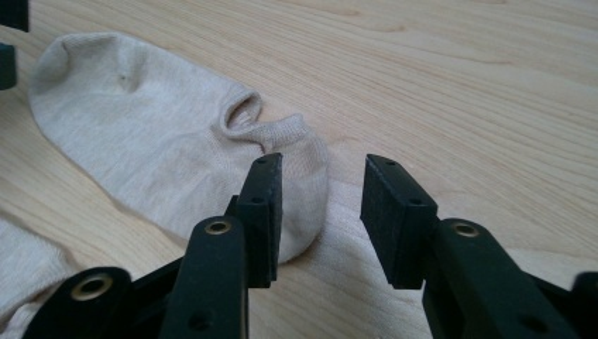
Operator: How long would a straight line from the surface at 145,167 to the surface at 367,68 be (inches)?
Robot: 5.1
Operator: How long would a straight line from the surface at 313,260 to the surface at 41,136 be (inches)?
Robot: 6.2
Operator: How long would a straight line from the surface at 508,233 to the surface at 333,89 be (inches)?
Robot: 4.2
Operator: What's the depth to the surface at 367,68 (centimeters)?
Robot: 17.6
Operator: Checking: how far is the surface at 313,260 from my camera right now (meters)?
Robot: 0.120
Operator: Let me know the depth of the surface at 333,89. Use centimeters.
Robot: 16.8
